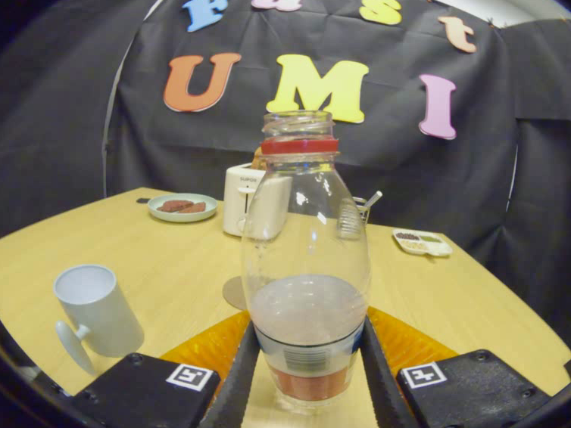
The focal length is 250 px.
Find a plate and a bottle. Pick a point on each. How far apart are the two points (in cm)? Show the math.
Plate: pixel (170, 216), depth ≈ 50.5 cm
Bottle: pixel (304, 237), depth ≈ 9.5 cm
Gap in the image plane ≈ 31.2 cm
Depth gap = 50.5 − 9.5 = 41.0 cm
Straight-line distance = √(gap in the image plane² + depth gap²) = √(31.2² + 41.0²) = 51.5 cm
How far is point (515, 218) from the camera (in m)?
0.734
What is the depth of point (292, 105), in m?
0.771
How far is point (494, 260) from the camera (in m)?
0.815
